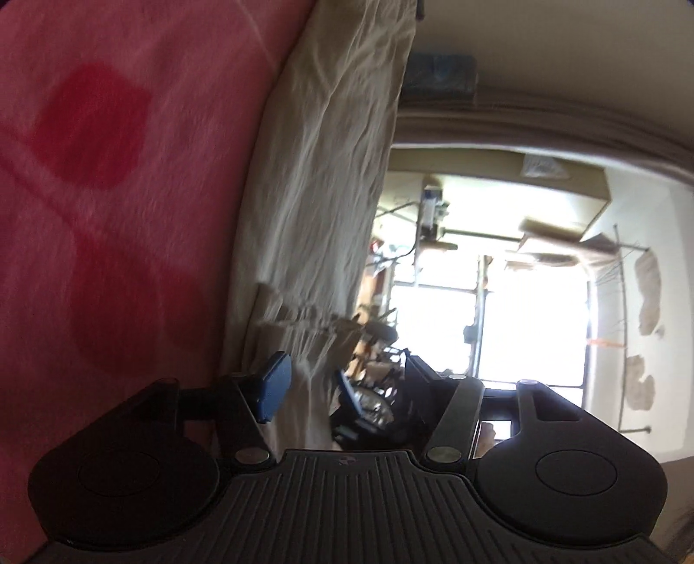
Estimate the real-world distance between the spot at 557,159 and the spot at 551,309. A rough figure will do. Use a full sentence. Measured point to point, the spot at 557,159 and the spot at 551,309 are 178 cm apart.
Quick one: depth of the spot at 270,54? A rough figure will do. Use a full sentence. From where the picture was taken, the spot at 270,54 is about 15 cm away.
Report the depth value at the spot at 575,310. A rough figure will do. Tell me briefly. The depth of the spot at 575,310 is 271 cm.
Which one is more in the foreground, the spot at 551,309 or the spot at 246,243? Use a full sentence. Of the spot at 551,309 and the spot at 246,243, the shallower in depth is the spot at 246,243.
